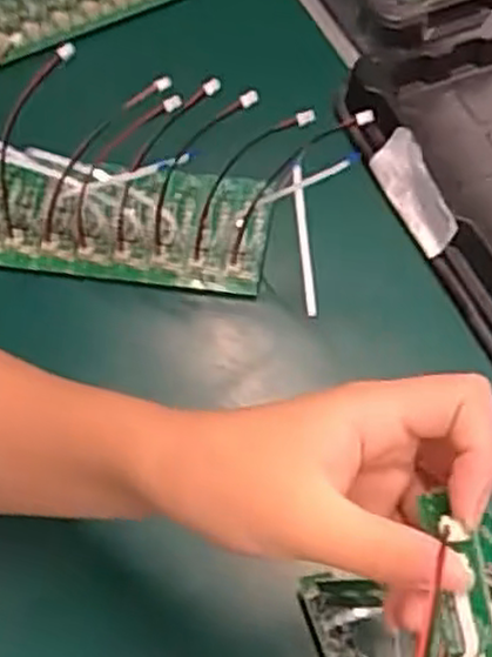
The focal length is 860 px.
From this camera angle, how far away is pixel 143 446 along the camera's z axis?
299 mm

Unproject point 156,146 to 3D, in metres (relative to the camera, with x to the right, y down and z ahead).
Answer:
(-0.047, -0.096, 0.460)

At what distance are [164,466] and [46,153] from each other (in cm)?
25.8

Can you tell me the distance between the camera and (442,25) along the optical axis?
57.1cm

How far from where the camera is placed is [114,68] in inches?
27.47

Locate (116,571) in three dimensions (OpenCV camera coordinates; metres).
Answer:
(-0.066, 0.124, 0.441)

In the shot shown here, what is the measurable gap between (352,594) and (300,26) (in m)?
0.400

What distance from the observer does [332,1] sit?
0.613m

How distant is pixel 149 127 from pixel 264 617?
0.261 metres

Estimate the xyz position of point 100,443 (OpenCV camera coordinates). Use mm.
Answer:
(-52, 42, 312)

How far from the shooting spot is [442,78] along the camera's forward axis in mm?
556

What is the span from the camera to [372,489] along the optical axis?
0.289 m

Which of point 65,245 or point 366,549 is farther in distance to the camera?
point 65,245

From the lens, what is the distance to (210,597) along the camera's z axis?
1.443 ft

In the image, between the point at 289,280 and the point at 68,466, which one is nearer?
the point at 68,466

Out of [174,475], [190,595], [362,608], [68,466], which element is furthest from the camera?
[190,595]

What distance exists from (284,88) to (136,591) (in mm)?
354

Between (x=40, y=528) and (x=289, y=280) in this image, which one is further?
(x=289, y=280)

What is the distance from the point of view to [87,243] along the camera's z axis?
1.683 ft

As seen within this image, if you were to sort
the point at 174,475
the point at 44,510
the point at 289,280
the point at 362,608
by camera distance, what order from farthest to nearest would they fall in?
the point at 289,280 > the point at 362,608 > the point at 44,510 > the point at 174,475

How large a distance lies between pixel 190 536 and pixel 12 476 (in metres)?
0.132

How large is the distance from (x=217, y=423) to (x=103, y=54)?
492mm

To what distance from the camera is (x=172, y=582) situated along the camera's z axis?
441mm
